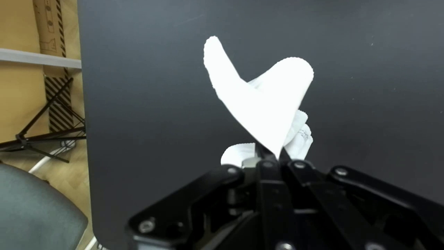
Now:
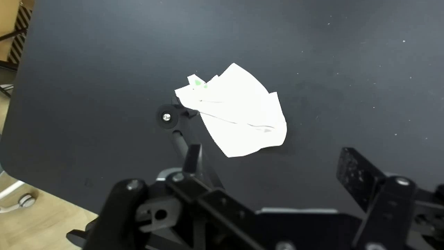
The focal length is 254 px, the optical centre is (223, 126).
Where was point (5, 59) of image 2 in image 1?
[48, 130]
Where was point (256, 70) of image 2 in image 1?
[310, 106]
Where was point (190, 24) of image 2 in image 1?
hidden
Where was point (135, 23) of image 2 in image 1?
[181, 92]
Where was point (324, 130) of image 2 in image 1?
[395, 145]
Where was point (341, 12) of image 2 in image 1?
[382, 28]
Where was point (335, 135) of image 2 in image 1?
[407, 147]
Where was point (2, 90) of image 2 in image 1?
[53, 156]
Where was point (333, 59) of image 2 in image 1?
[387, 75]
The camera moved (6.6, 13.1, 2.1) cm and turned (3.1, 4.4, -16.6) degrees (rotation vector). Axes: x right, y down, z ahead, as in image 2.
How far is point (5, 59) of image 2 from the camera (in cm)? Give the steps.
Same point in image 1: (48, 130)
Lens distortion: small
With the camera's turn undone = (48, 130) rotated by (-3.1, -4.4, 16.6) degrees = (23, 88)
Parallax in y = 88 - 59 = 29 px
Pixels from centre = 88 - 126 = -38 px
Depth = (focal length * move down - pixels from centre * move ahead) / parallax = (254 * 13.1 - (-38) * 2.1) / 29 = (3327.4 - (-79.8)) / 29 = 3407.2 / 29 = 117.5 cm
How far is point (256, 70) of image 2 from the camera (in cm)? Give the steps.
Same point in image 1: (310, 106)
Lens distortion: small
With the camera's turn undone = (310, 106) rotated by (-3.1, -4.4, 16.6) degrees = (289, 142)
Parallax in y = 142 - 70 = 72 px
Pixels from centre = 142 - 126 = 16 px
Depth = (focal length * move down - pixels from centre * move ahead) / parallax = (254 * 13.1 - 16 * 2.1) / 72 = (3327.4 - 33.6) / 72 = 3293.8 / 72 = 45.7 cm
